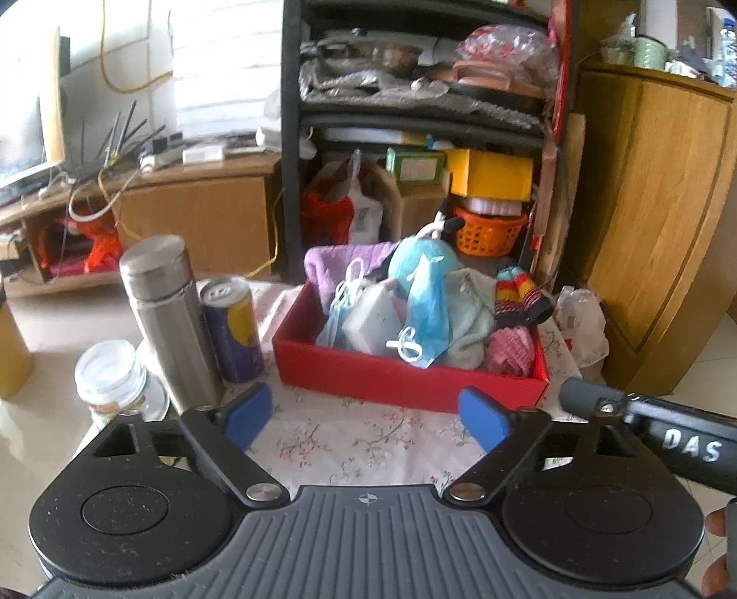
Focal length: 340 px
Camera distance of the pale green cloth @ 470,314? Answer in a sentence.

Its depth is about 14.2 inches.

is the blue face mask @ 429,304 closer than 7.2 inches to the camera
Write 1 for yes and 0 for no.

0

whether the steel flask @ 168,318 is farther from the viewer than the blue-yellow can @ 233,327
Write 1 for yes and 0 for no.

0

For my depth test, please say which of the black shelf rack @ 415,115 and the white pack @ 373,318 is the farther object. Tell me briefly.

Probably the black shelf rack.

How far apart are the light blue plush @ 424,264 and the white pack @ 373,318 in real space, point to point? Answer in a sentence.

That's roughly 2.8 inches.

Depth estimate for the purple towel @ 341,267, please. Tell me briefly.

About 15.4 inches from the camera.

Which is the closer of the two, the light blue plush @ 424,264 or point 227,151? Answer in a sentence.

The light blue plush @ 424,264 is closer.

